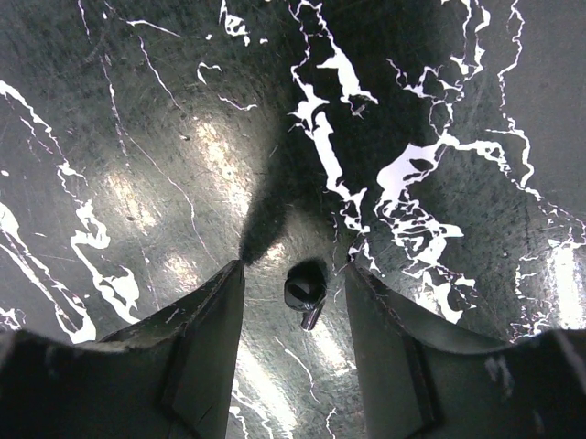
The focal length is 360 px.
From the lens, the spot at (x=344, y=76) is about 11.6 cm away.
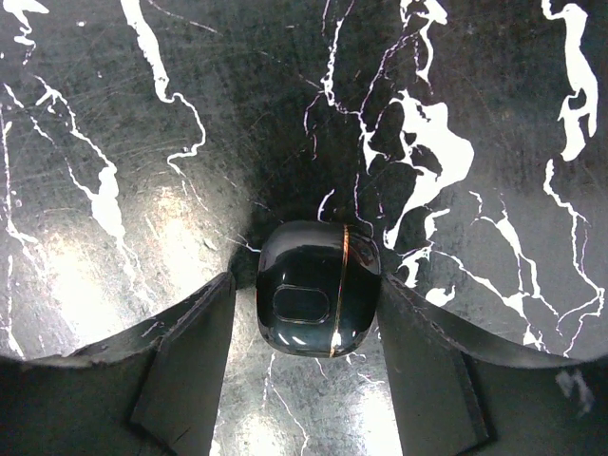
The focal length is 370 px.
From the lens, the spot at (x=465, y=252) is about 15.0 cm away.
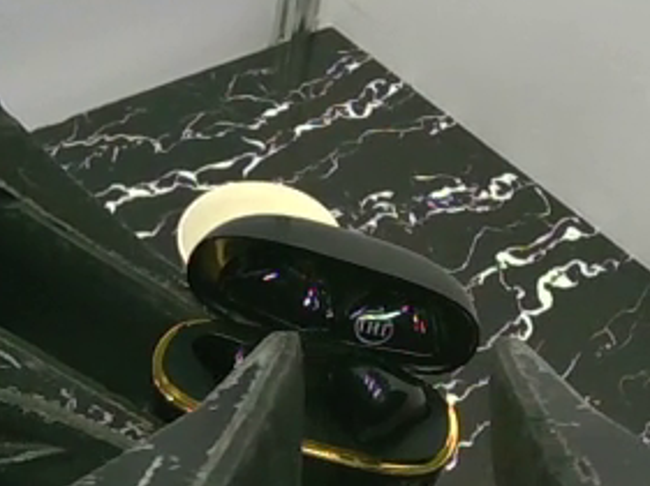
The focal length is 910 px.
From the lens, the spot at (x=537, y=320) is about 70.5 cm away.
